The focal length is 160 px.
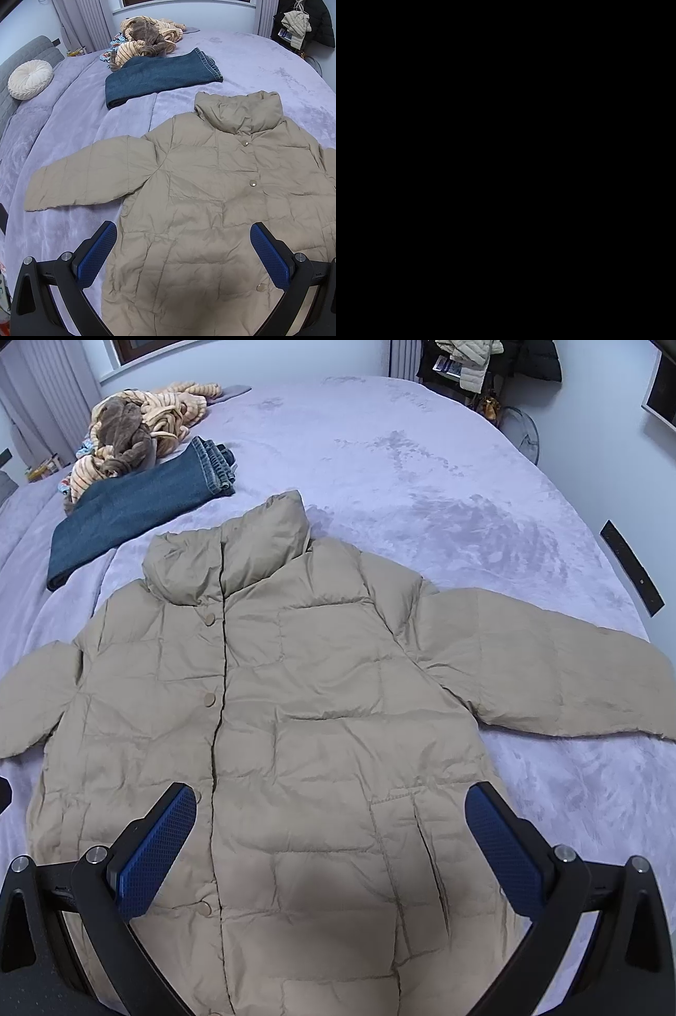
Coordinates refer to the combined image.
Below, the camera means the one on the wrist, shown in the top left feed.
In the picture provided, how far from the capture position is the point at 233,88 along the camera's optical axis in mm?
475

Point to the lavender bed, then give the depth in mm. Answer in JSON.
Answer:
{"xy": [271, 67], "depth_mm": 557}

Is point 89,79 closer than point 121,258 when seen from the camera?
No

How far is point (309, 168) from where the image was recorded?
268mm

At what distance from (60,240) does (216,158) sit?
1.364ft

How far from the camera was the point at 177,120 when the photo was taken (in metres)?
0.381

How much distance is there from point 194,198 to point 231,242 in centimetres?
10.7

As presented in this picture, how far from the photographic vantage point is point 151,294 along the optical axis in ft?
0.691

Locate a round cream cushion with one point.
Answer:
(29, 79)

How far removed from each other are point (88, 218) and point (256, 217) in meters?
0.342

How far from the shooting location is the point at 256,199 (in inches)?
10.28

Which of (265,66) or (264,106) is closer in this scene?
(264,106)

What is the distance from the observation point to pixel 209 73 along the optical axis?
494 millimetres

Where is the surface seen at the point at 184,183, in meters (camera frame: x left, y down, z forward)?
(-0.033, 0.030, 0.309)

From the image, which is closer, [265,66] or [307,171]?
[307,171]

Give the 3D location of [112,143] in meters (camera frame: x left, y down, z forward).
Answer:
(0.135, -0.061, 0.372)

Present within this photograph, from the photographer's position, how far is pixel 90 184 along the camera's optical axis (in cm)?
31.2

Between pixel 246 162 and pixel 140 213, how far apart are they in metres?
0.244

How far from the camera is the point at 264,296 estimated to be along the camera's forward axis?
0.163 meters
